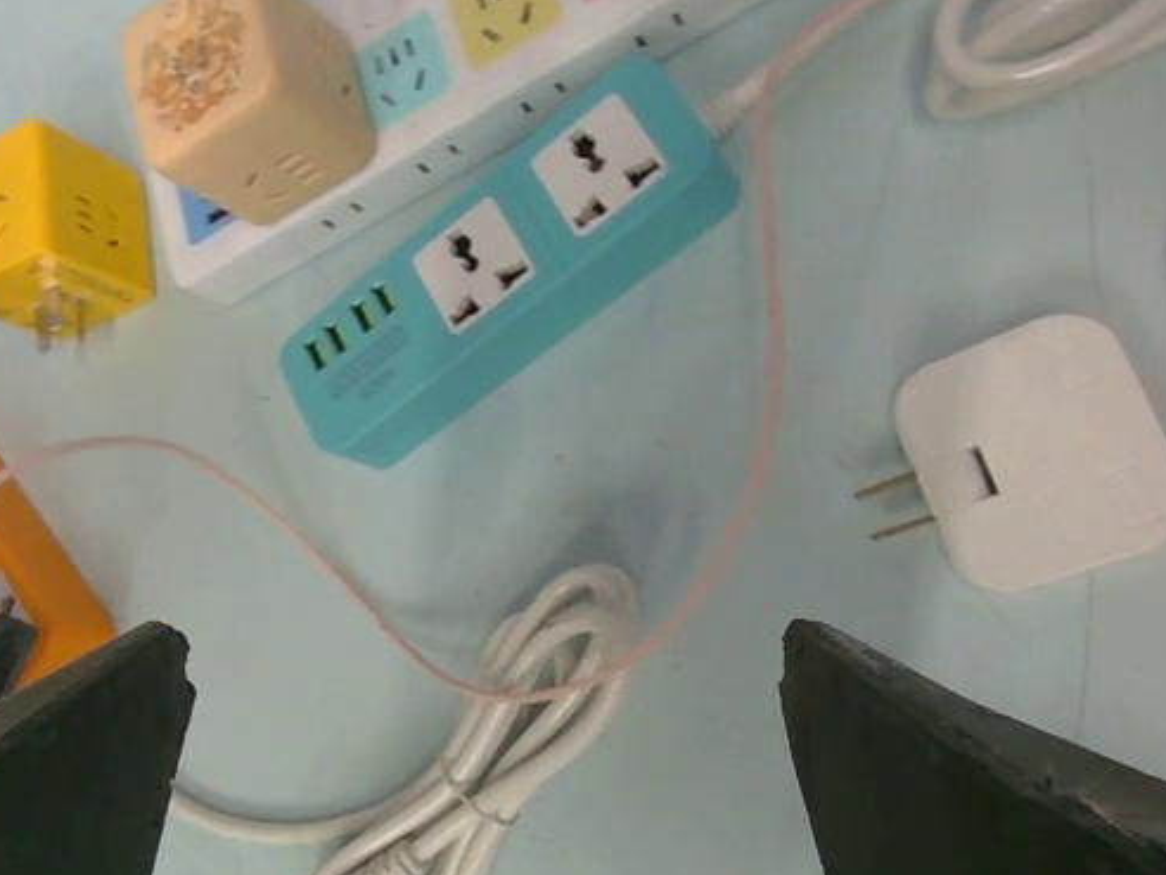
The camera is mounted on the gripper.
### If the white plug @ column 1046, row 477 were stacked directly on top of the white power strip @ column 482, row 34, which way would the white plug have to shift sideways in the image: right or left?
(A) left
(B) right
A

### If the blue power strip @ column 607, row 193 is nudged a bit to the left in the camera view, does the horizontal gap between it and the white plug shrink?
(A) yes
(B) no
B

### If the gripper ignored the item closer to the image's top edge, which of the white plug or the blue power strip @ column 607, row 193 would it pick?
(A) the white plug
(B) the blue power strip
A

